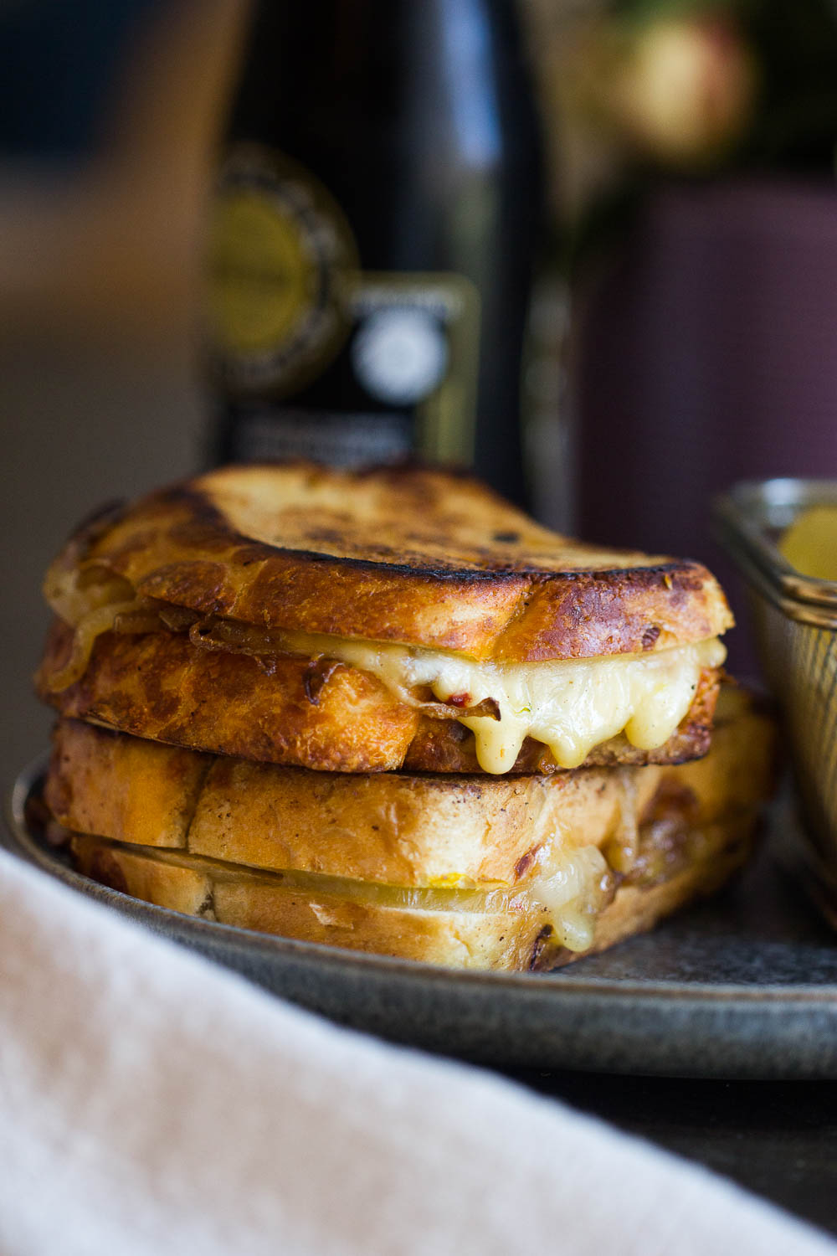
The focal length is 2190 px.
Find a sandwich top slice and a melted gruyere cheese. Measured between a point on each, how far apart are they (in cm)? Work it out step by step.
Sandwich top slice: pixel (381, 625), depth ≈ 32.4 cm
Melted gruyere cheese: pixel (516, 691), depth ≈ 32.9 cm
Difference across the image ≈ 2.3 cm
Depth difference = 32.9 - 32.4 = 0.5 cm
Distance = √(difference across the image² + depth difference²) = √(2.3² + 0.5²) = 2.4 cm
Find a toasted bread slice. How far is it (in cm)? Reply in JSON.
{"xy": [387, 806], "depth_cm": 32.7}
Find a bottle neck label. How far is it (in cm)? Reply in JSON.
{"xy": [331, 326], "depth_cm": 57.8}
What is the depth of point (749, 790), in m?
0.394
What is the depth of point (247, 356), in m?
0.594
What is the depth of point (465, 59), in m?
0.602
